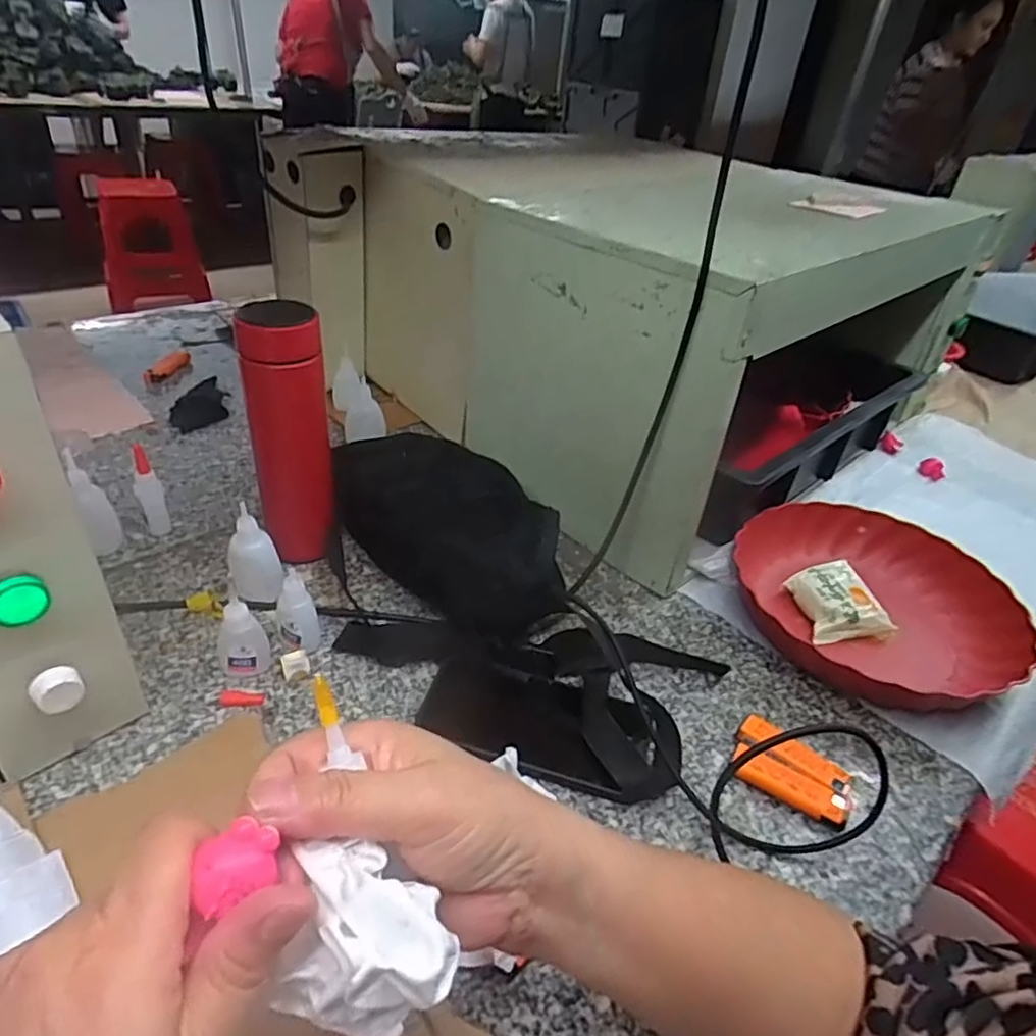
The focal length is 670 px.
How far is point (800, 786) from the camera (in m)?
0.458
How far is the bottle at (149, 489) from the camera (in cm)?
60.2
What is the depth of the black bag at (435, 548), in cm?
59.6
